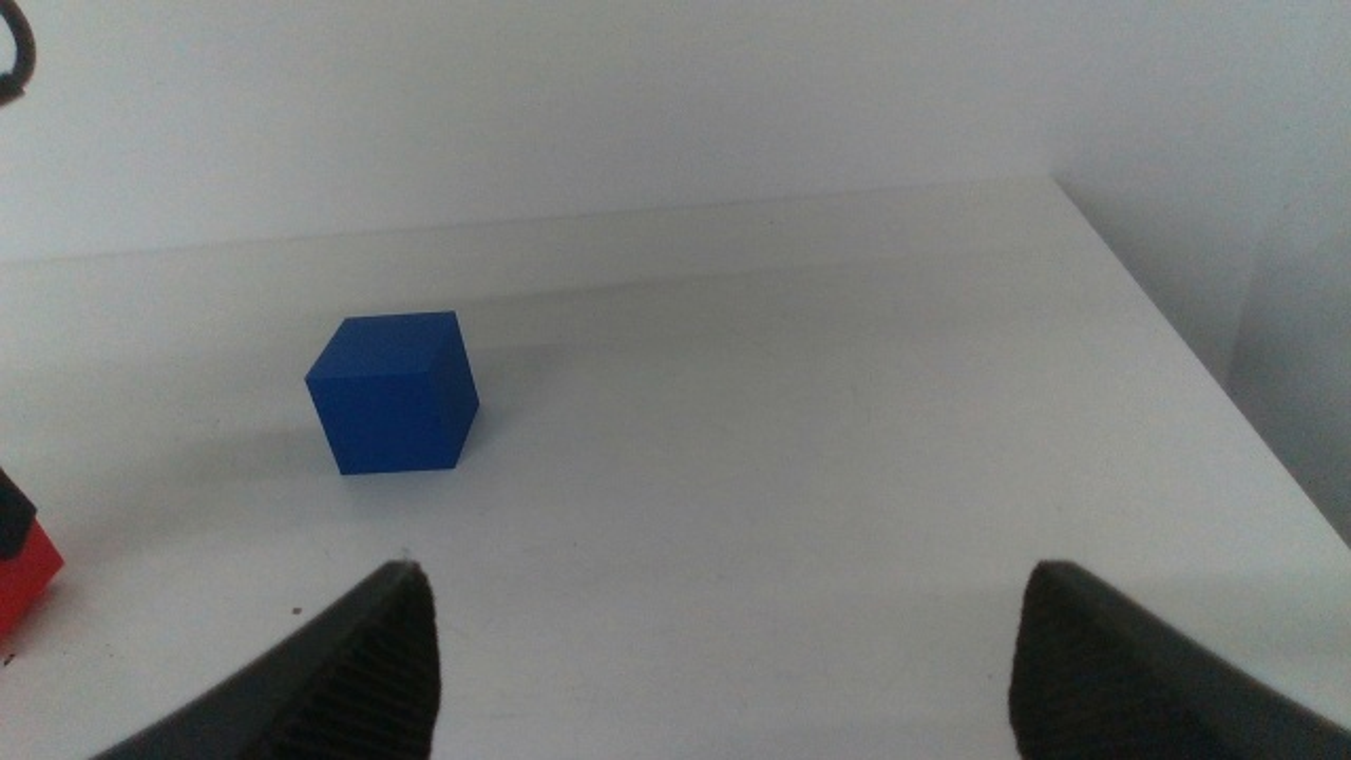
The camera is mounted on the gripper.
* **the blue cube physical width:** 7 cm
